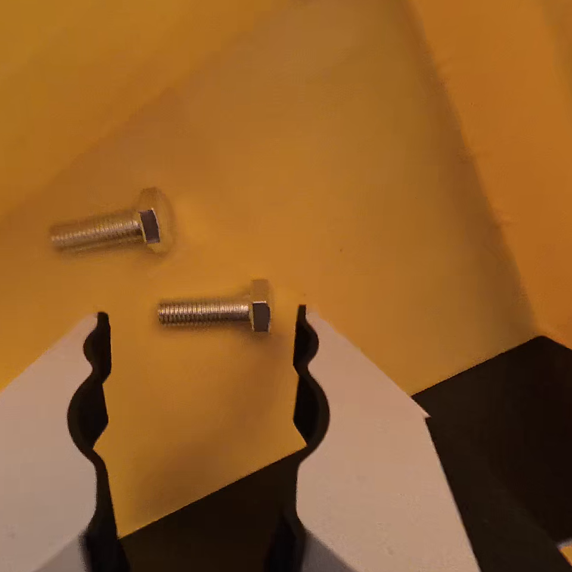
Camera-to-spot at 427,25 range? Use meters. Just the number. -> 0.149
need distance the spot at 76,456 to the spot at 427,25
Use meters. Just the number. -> 0.141
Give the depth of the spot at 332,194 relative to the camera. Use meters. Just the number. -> 0.160
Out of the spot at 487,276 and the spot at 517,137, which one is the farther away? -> spot at 487,276
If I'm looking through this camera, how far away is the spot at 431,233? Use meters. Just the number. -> 0.167
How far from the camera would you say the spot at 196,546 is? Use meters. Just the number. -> 0.162
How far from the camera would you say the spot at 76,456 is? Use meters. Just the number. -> 0.075
